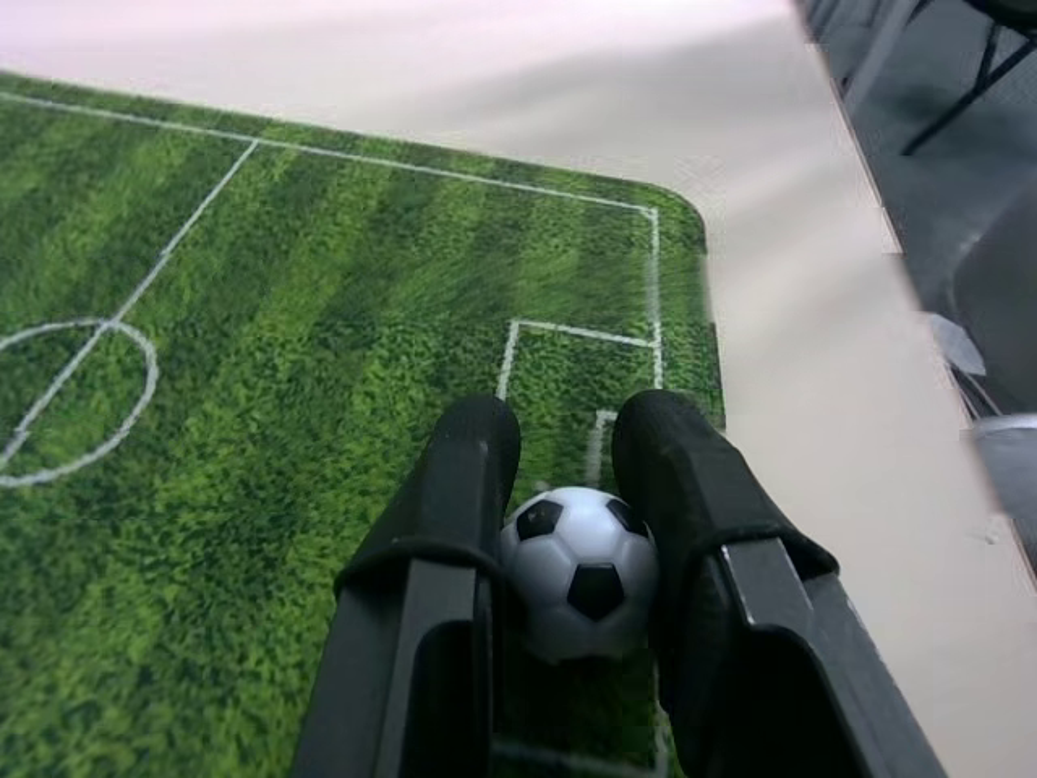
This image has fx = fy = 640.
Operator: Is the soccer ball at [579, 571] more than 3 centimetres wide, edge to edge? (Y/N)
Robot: N
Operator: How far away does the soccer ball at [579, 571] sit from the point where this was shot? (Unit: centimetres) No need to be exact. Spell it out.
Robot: Eight centimetres
